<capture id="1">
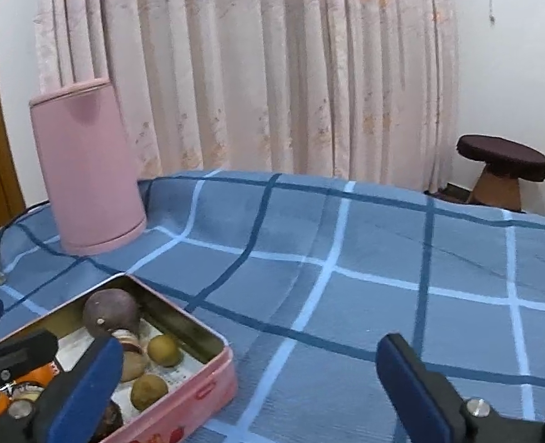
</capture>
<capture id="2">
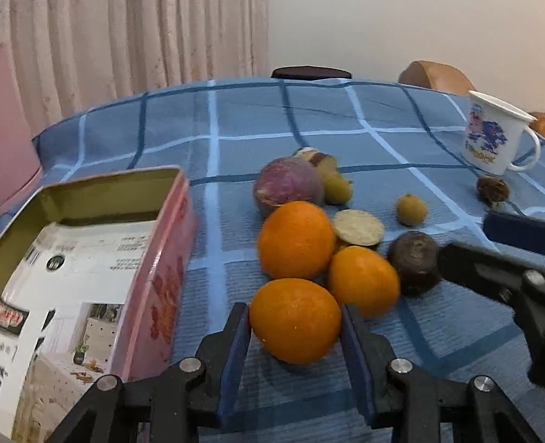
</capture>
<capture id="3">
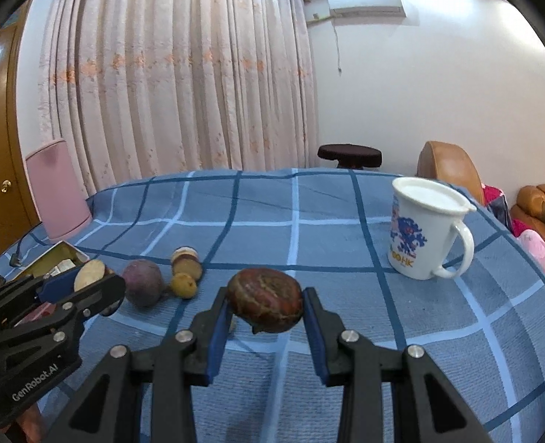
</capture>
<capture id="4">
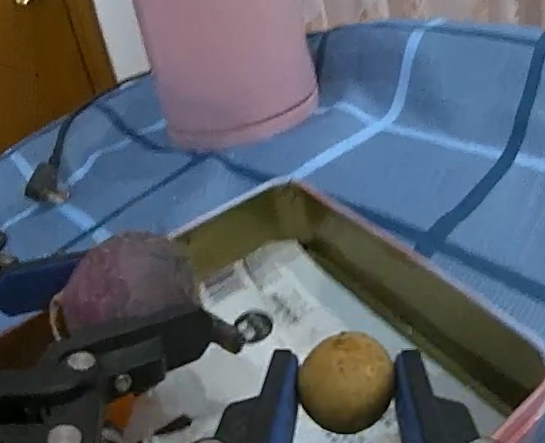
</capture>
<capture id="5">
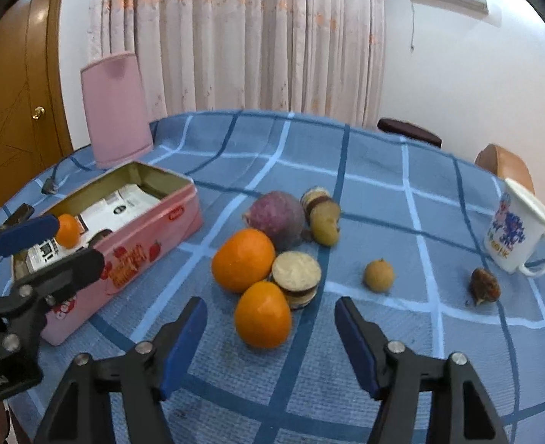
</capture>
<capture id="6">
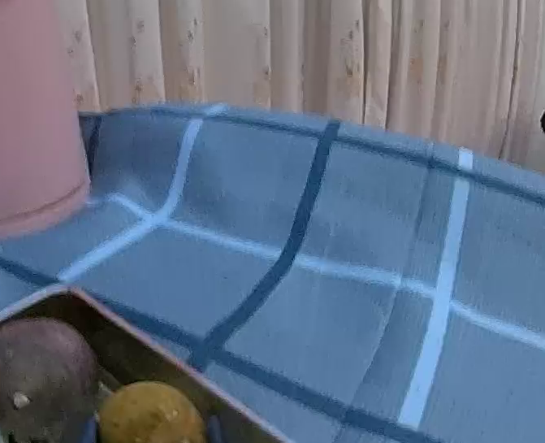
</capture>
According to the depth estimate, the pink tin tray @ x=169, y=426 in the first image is 175 mm from the camera.
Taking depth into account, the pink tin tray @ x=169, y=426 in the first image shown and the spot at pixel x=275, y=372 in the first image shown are 93 mm apart.
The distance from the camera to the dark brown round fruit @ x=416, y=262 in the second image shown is 149 mm.
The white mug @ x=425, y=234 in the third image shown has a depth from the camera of 190 mm.
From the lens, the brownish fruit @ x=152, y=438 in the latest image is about 102 mm away.
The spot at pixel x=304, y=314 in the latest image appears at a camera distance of 273 mm.
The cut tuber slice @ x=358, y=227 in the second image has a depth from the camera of 165 mm.
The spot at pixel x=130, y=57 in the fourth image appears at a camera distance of 1008 mm.
